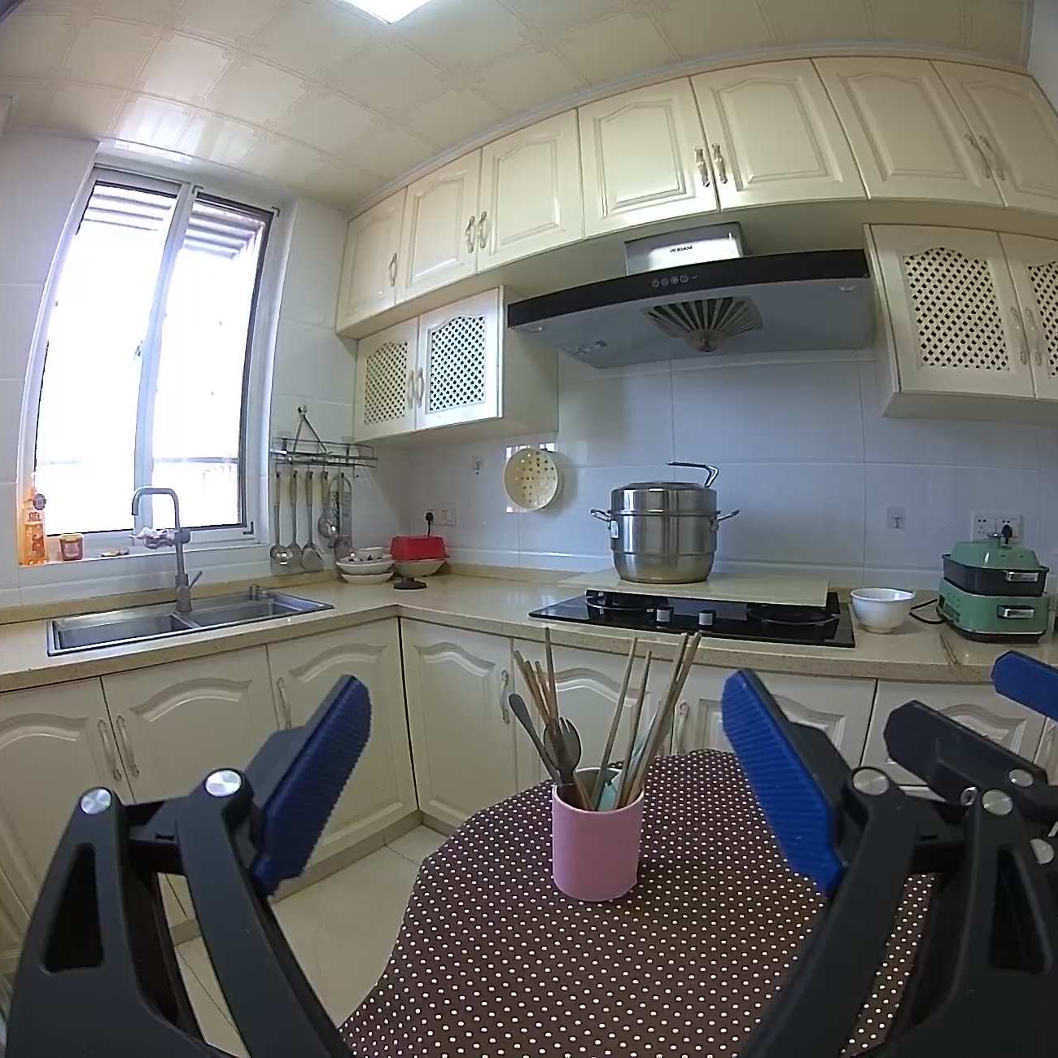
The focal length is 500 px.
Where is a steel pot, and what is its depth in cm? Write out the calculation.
Location: (662, 534)
Edges: (612, 555), (718, 508)
Size in the image = √((718 − 612)² + (555 − 508)²) = 116 px
Actual size ≈ 28.8 cm
Distance = focal length × actual size / size in the image = 500 × 28.8 / 116 = 124.1 cm
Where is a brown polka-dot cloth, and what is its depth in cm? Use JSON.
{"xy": [622, 961], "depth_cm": 28.8}
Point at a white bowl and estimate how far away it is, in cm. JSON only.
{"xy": [882, 609], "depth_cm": 86.2}
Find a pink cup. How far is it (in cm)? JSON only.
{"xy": [595, 839], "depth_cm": 36.3}
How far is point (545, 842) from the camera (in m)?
0.46
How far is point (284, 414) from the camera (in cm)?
158.1
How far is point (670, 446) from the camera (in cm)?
149.6
